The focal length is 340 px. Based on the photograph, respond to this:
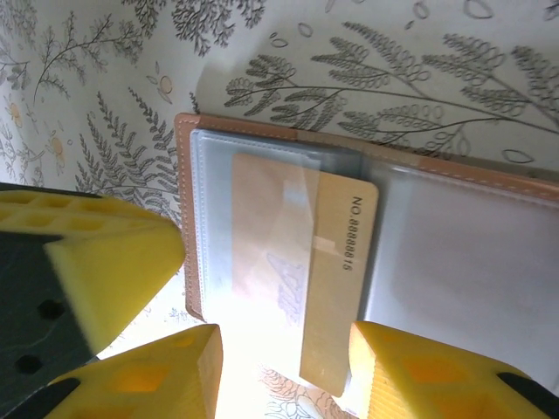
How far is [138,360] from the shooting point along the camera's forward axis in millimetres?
71

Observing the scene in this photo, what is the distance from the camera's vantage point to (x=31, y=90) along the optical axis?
0.728ft

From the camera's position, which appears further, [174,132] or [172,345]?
[174,132]

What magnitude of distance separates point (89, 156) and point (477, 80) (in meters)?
0.205

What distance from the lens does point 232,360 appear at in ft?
0.606

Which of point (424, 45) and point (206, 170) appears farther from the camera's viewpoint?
point (206, 170)

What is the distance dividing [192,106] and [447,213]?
0.108 meters

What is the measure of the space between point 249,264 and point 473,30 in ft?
0.334

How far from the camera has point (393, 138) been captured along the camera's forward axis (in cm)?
10.1

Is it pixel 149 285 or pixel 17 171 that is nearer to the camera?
pixel 149 285

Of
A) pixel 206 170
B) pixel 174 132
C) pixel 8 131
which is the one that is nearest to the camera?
pixel 206 170

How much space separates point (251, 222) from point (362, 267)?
0.043 m

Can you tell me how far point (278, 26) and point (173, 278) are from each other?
0.467 ft

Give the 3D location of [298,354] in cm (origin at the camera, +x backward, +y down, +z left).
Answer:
(-13.4, 5.7, -0.6)

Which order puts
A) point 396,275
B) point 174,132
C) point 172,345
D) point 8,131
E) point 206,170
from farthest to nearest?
point 8,131 → point 174,132 → point 206,170 → point 396,275 → point 172,345

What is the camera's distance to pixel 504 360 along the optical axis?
0.091 metres

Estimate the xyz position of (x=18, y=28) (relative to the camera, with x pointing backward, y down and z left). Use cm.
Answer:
(-20.6, -11.1, 16.1)

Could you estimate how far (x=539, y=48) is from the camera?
0.077 meters

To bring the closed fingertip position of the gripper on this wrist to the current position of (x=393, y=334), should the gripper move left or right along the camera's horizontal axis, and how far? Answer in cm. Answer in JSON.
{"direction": "right", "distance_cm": 2.5}

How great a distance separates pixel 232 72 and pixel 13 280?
0.094 metres

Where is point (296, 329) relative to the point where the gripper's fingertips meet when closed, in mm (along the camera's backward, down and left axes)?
(-36, 10, -4)

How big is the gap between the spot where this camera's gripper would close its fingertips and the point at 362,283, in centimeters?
3.1

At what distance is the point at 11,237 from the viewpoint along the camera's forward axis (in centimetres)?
8.4

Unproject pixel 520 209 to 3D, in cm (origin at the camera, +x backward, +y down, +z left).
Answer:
(-7.8, 0.0, -5.5)

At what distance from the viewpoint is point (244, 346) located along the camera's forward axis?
15.4 centimetres

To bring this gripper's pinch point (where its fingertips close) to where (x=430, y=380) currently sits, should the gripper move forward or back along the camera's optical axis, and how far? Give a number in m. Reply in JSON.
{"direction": "back", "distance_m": 0.024}

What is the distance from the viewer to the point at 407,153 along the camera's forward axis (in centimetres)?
9.6
